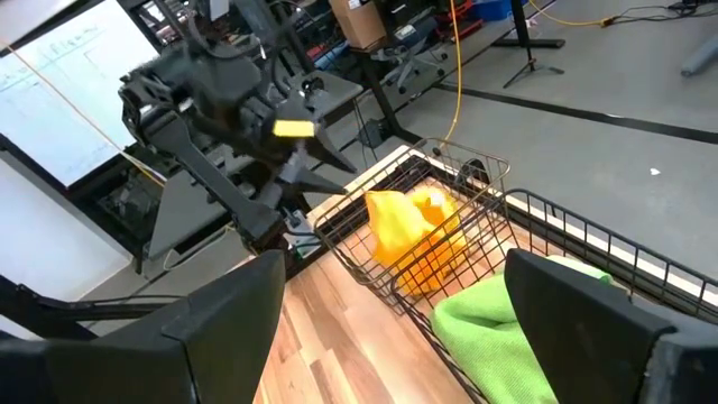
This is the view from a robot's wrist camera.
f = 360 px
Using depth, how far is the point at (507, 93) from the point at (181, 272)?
roughly 286 centimeters
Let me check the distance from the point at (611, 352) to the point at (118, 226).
roughly 397 centimeters
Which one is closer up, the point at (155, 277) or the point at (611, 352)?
the point at (611, 352)
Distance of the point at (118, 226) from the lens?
roughly 330 centimeters
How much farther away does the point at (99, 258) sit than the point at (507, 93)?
roughly 56 centimeters
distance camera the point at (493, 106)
roughly 264 centimeters
